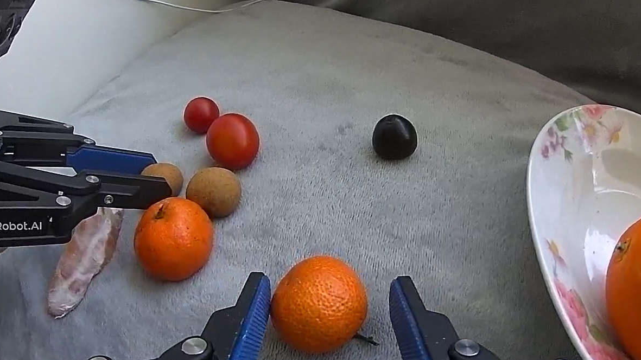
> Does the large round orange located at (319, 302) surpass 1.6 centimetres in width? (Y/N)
Y
